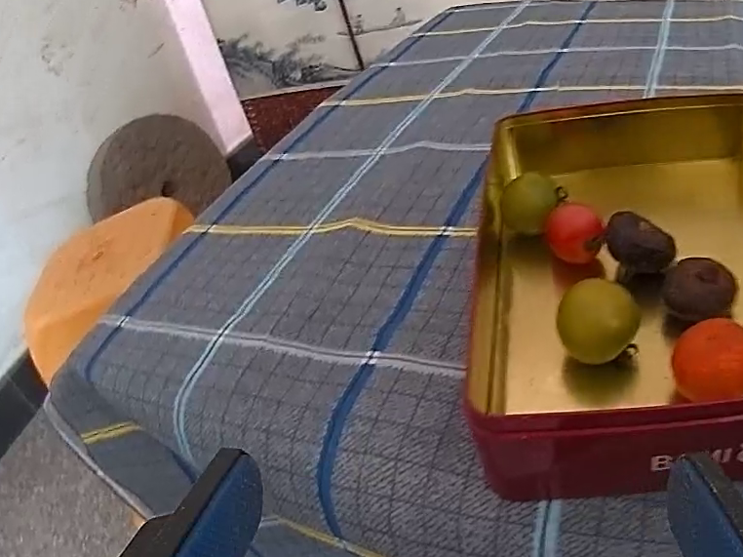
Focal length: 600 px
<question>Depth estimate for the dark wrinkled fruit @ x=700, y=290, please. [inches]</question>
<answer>Roughly 10.1 in.</answer>
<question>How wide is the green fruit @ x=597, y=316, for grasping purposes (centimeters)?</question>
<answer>About 3.4 cm across.</answer>
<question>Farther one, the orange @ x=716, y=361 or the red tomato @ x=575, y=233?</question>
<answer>I'd go with the red tomato.</answer>
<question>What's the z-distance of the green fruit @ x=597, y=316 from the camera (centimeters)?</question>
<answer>Depth: 24.6 cm.</answer>
